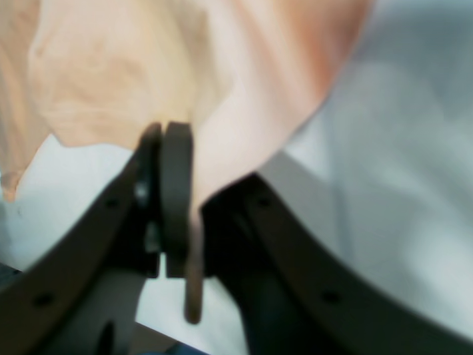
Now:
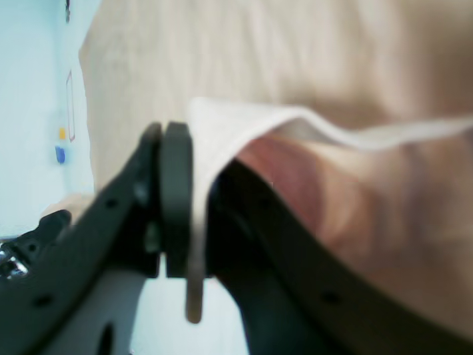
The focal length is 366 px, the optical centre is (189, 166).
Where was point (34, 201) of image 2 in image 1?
out of view
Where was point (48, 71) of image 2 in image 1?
out of view
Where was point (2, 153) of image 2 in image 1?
out of view
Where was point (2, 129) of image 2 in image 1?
out of view
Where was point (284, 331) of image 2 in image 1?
on the gripper
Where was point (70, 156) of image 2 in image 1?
out of view
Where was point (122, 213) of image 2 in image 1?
on the gripper
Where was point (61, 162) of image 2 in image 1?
out of view
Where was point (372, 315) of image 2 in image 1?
on the gripper
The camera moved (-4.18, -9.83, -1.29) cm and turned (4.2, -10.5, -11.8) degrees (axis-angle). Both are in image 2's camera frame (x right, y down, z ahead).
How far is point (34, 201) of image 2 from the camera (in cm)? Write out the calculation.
In image 1: out of view, so can't triangulate
Depth by eye: about 98.3 cm
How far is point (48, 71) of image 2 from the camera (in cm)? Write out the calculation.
In image 1: out of view, so can't triangulate
Depth by eye: about 98.7 cm
